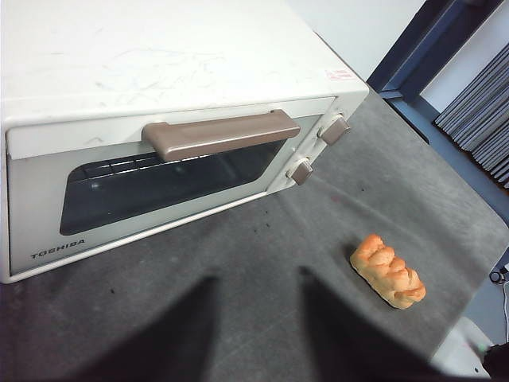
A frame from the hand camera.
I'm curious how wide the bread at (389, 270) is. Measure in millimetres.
57 mm
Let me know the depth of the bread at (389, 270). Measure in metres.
0.484 m
